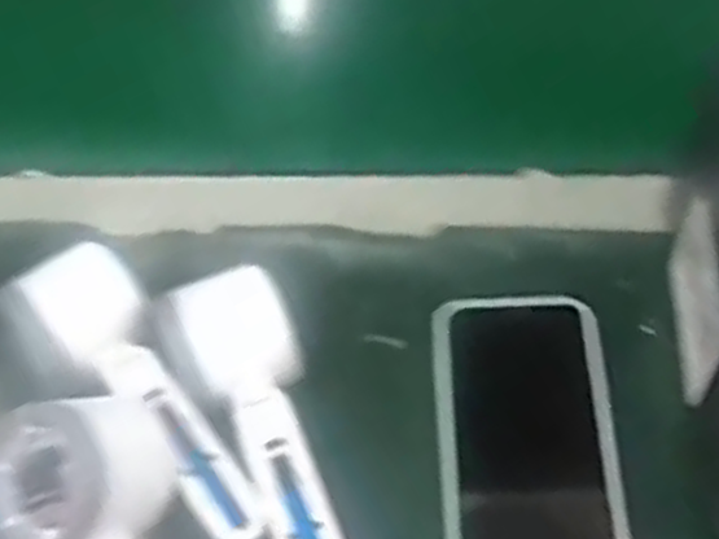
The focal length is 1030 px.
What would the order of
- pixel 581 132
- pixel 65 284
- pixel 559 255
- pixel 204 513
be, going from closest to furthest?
pixel 204 513 → pixel 65 284 → pixel 559 255 → pixel 581 132

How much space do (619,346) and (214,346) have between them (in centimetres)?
19.1

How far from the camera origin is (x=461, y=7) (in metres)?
0.799

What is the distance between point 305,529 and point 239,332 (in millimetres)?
92

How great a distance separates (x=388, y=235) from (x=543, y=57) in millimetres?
324

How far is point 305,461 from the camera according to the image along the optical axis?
42.3 cm

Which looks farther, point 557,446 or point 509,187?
point 509,187

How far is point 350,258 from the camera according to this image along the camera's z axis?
0.515 metres

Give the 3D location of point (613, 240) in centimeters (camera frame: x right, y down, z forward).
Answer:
(12.7, -1.5, 51.4)

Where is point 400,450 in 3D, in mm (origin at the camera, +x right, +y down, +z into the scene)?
(19, 81, 463)

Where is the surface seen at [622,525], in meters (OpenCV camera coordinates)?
(0.111, 0.108, 0.437)

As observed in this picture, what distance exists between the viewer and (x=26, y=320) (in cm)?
45.5

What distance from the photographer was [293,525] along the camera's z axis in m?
0.411

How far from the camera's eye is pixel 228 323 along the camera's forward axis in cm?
45.2

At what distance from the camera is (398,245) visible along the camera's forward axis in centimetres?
52.2

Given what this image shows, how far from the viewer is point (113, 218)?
54.8cm

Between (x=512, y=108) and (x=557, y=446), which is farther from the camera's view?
(x=512, y=108)

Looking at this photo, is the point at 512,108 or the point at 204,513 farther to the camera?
the point at 512,108

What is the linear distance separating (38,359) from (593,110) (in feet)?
1.594

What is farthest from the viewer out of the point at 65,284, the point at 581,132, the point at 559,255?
the point at 581,132

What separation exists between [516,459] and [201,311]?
152 millimetres

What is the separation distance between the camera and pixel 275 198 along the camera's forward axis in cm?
54.8

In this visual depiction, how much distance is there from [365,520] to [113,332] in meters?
0.139
